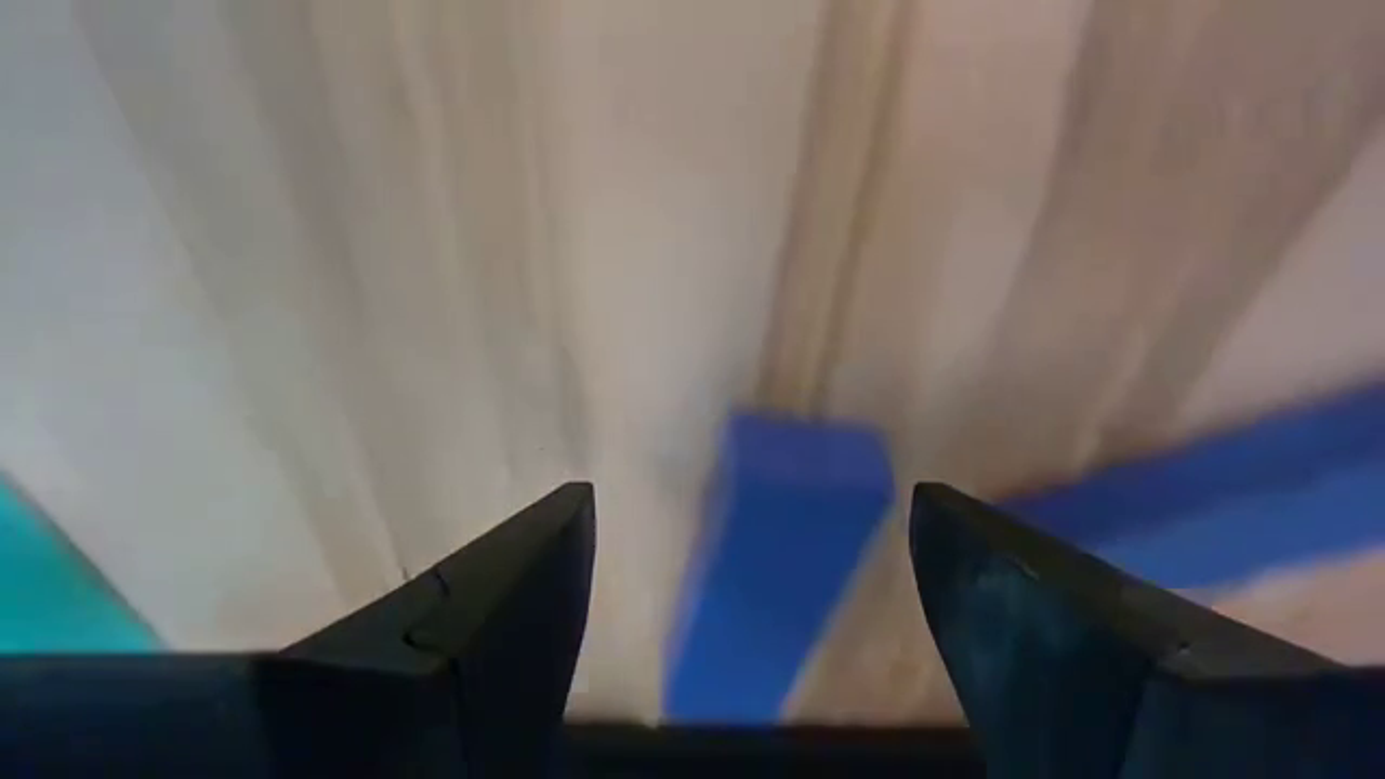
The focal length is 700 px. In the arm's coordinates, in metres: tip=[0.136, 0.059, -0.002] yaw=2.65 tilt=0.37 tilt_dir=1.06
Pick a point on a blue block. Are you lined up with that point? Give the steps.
Blue block: pixel (773, 550)
Spot straight below the gripper: (759, 493)
Offset right in the image ≈ 0.003 m
Offset up in the image ≈ -0.014 m
Image right, in the arm's axes = (cos(yaw), sin(yaw)) = (cos(2.65), sin(2.65)) = (-0.882, 0.472)
Image up, in the arm's axes = (-sin(yaw), cos(yaw)) = (-0.472, -0.882)
Move = offset right × image right + offset up × image up = 0.003 × (-0.882, 0.472) + (-0.014) × (-0.472, -0.882) = (0.004, 0.014) m
New position = tip + move = (0.136, 0.059) + (0.004, 0.014) = (0.140, 0.073) m
Distance to move = √(0.004² + 0.014²) = 0.015 m
Lined up (within 0.02 m)? 0.015 < 0.02, so yes
